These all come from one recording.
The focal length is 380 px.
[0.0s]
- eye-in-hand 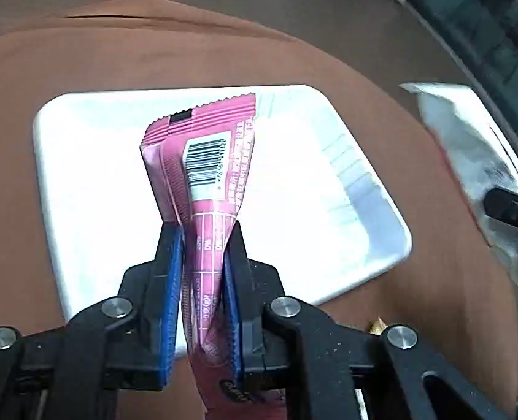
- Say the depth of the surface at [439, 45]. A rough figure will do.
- 2272 millimetres
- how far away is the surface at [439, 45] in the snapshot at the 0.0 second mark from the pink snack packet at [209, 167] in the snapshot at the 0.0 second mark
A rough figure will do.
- 2743 millimetres
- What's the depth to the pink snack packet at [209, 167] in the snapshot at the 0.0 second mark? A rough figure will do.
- 117 millimetres
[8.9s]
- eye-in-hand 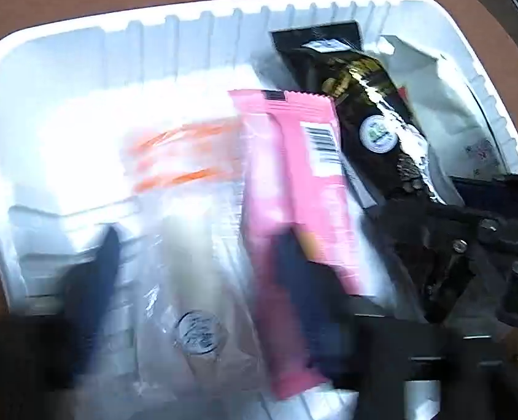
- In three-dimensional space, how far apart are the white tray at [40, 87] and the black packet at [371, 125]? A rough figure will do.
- 159 millimetres
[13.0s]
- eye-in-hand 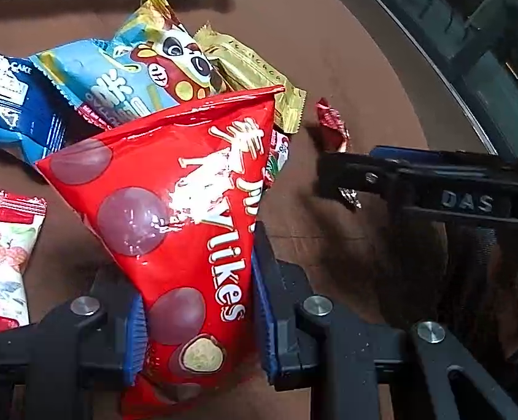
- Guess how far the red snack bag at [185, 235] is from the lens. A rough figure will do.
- 94 millimetres
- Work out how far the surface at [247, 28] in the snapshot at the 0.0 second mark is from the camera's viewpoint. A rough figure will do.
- 457 millimetres
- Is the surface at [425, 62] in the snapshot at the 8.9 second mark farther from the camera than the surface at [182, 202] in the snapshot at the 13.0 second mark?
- yes
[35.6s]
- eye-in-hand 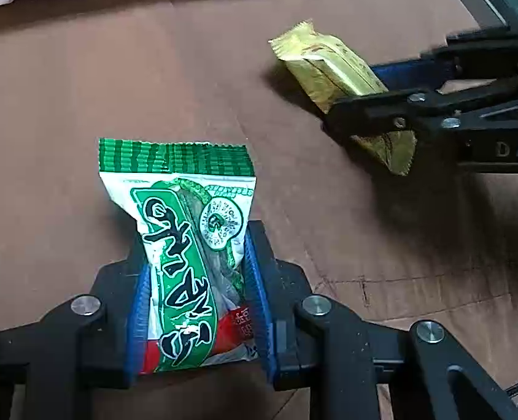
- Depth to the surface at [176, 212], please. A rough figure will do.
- 113 millimetres
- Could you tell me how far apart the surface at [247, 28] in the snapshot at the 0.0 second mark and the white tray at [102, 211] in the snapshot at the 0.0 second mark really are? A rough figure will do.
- 314 millimetres
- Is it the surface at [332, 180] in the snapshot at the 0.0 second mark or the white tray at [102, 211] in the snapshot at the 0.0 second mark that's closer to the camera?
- the white tray at [102, 211] in the snapshot at the 0.0 second mark
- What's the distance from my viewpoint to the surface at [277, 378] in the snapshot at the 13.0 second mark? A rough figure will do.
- 73 millimetres
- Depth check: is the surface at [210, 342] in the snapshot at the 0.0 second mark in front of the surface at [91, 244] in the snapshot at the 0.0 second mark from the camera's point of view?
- yes
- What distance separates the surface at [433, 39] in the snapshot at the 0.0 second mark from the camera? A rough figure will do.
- 2273 millimetres
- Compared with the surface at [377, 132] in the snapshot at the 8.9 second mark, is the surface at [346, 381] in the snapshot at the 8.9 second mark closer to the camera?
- yes
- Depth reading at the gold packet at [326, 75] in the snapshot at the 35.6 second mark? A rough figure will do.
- 172 millimetres
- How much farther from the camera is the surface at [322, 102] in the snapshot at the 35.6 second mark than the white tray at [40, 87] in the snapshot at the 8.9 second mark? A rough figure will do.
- 41 millimetres
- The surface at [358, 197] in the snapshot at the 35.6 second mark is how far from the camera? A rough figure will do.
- 183 millimetres
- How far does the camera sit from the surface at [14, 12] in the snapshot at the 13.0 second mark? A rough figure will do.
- 190 millimetres
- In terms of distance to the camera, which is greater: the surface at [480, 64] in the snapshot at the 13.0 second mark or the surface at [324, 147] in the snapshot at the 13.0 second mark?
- the surface at [480, 64] in the snapshot at the 13.0 second mark
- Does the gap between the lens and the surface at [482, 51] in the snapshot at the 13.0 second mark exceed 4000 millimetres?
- no
